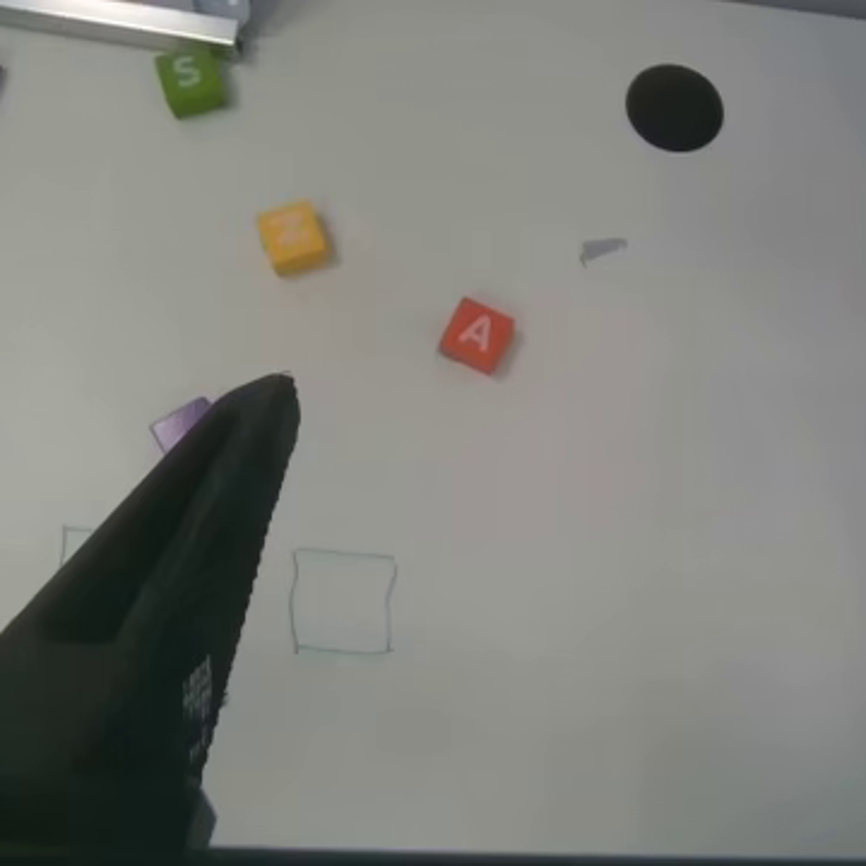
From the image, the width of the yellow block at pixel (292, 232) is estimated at 1.2 inches.
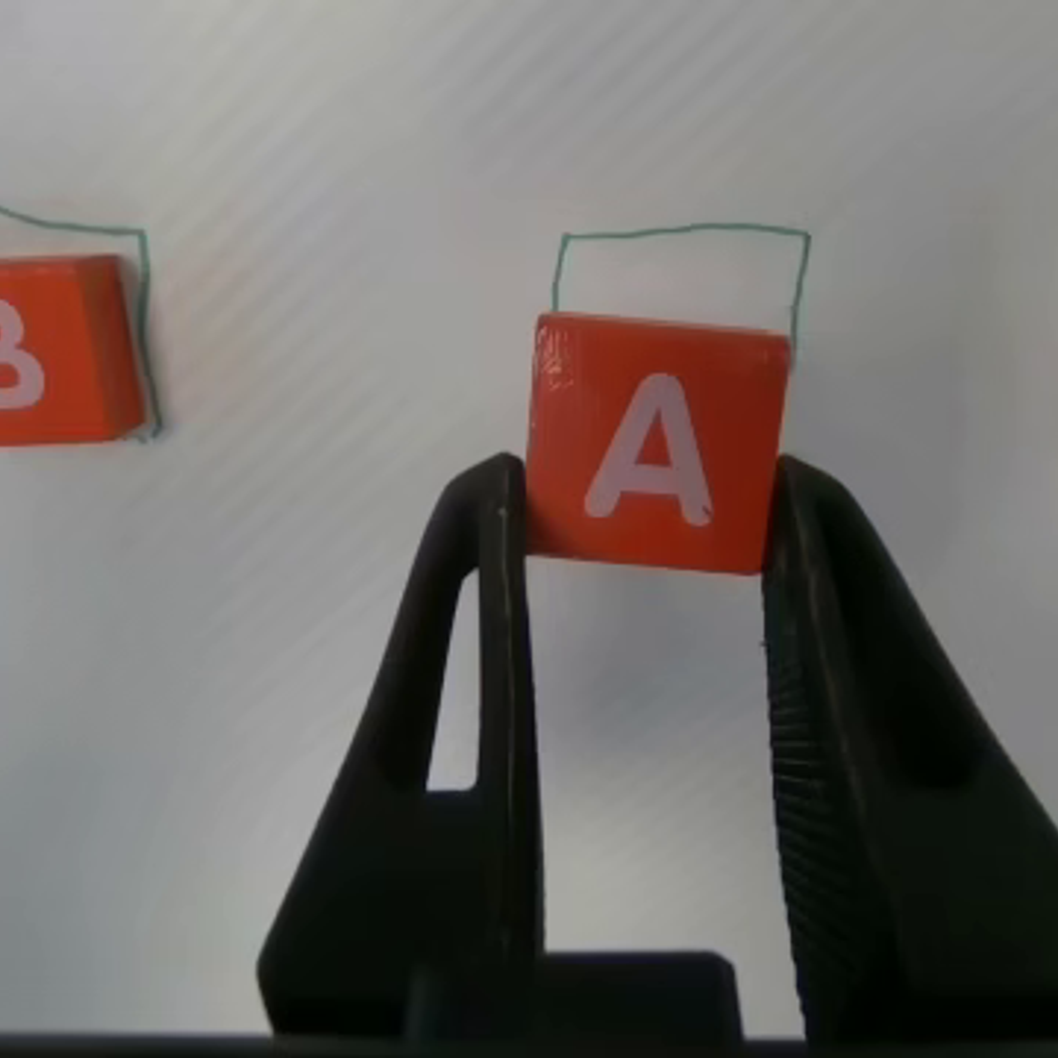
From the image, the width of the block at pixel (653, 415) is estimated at 1.1 inches.
